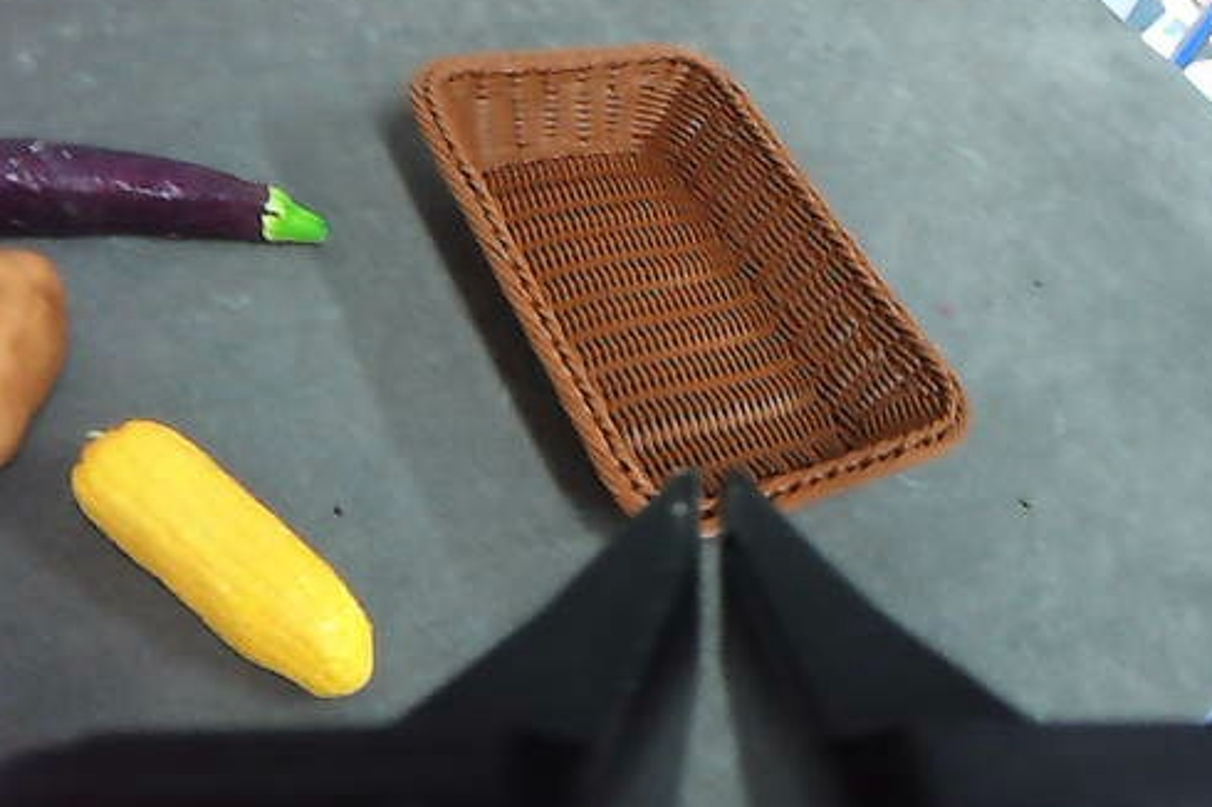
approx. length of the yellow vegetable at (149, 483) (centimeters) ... 13.1
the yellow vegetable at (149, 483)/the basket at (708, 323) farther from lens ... basket
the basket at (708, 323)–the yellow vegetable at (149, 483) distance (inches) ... 11.1
